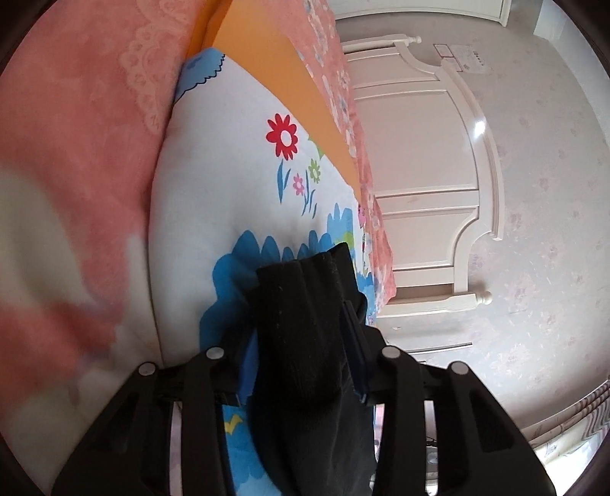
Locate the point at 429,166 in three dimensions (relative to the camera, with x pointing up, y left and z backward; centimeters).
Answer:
(38.0, -56.5, -90.0)

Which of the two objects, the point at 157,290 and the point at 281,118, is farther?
the point at 281,118

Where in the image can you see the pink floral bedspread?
(76,153)

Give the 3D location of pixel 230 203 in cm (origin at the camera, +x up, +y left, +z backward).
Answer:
(2.1, 3.3, -10.1)

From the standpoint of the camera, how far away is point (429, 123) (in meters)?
0.888

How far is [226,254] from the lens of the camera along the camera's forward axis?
0.320 feet

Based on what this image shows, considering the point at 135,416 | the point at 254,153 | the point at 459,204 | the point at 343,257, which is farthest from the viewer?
the point at 459,204

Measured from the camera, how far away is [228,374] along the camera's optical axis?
0.230 ft

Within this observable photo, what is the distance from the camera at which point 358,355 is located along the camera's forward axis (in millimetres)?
79

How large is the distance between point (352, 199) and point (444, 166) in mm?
789

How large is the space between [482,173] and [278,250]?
43.94 inches

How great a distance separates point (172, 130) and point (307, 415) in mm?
144

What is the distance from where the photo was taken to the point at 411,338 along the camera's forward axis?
38.17 inches

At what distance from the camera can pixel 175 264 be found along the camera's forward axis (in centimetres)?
7.3

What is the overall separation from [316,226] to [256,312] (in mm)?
125

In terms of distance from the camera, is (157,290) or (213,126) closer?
(157,290)

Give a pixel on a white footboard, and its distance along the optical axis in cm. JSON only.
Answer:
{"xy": [431, 198], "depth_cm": 90.2}

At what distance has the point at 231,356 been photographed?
0.075 m

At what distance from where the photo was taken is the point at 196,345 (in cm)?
7.9
